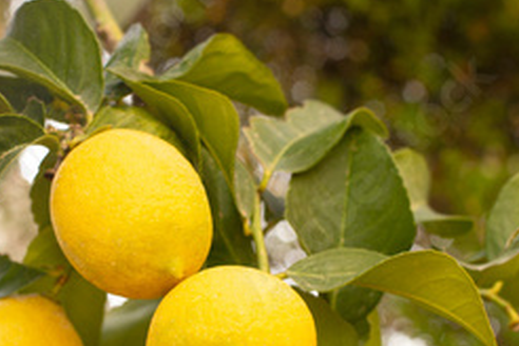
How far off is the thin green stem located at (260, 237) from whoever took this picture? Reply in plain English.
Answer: Somewhere near 524 mm.
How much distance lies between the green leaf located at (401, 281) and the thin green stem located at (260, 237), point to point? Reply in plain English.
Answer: roughly 66 mm
